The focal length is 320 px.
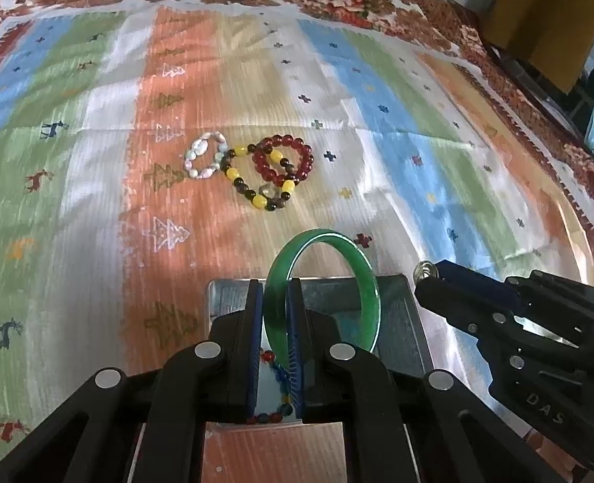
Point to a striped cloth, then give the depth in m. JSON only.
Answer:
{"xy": [59, 181], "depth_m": 0.253}

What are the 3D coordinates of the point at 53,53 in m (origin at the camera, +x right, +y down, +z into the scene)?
(-0.403, -0.305, 0.348)

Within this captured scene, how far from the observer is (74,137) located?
0.934 ft

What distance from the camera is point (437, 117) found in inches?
21.13

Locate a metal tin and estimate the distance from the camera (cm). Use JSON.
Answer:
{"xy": [399, 301], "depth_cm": 22.2}

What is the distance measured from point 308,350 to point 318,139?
1.137ft

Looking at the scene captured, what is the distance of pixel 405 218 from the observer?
14.20 inches

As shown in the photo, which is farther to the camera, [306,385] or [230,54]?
[230,54]

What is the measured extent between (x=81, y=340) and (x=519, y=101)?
1.199 meters

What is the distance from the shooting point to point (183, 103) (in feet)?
1.189

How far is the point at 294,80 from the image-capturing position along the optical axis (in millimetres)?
449

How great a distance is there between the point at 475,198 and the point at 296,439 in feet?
1.353

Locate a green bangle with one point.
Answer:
[365,275]

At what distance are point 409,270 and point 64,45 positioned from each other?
0.628 meters

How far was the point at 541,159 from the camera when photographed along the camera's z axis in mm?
612

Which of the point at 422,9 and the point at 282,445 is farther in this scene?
the point at 422,9

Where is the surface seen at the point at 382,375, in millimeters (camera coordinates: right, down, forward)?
(21, 32, 70)

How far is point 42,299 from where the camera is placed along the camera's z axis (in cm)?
19.3

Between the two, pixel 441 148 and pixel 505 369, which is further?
pixel 441 148

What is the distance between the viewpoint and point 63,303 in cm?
19.9
